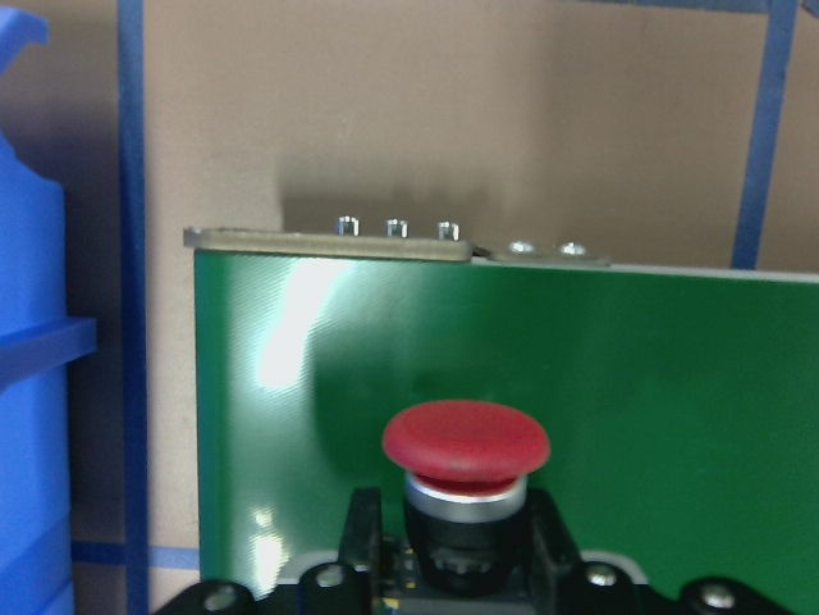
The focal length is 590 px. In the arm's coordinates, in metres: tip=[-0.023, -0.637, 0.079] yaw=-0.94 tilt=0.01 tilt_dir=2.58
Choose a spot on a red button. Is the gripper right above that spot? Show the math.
Red button: at (453, 441)
Where the gripper would land: (458, 523)
Gap right in the picture ≈ -0.002 m
Gap up in the picture ≈ 0.028 m
Picture right, in the arm's axes = (cos(yaw), sin(yaw)) = (cos(-0.94), sin(-0.94)) = (0.590, -0.808)
Picture up, in the arm's axes = (-sin(yaw), cos(yaw)) = (0.808, 0.590)
Move = gap right · picture right + gap up · picture up = -0.002 · (0.590, -0.808) + 0.028 · (0.808, 0.590) = (0.021, 0.018) m
Goal = tip + move = (-0.023, -0.637) + (0.021, 0.018) = (-0.002, -0.619) m
Distance to move = √(0.021² + 0.018²) = 0.028 m
Lined up (within 0.02 m)? 0.028 ≥ 0.02, so no
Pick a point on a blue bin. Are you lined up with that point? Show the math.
Blue bin: at (41, 338)
Where the gripper would land: (458, 523)
Gap right in the picture ≈ -0.140 m
Gap up in the picture ≈ 0.046 m
Picture right, in the arm's axes = (cos(yaw), sin(yaw)) = (cos(-0.94), sin(-0.94)) = (0.590, -0.808)
Picture up, in the arm's axes = (-sin(yaw), cos(yaw)) = (0.808, 0.590)
Move = gap right · picture right + gap up · picture up = -0.140 · (0.590, -0.808) + 0.046 · (0.808, 0.590) = (-0.045, 0.140) m
Goal = tip + move = (-0.023, -0.637) + (-0.045, 0.140) = (-0.068, -0.497) m
Distance to move = √((-0.045)² + 0.140²) = 0.147 m
Lined up (within 0.02 m)? 0.147 ≥ 0.02, so no
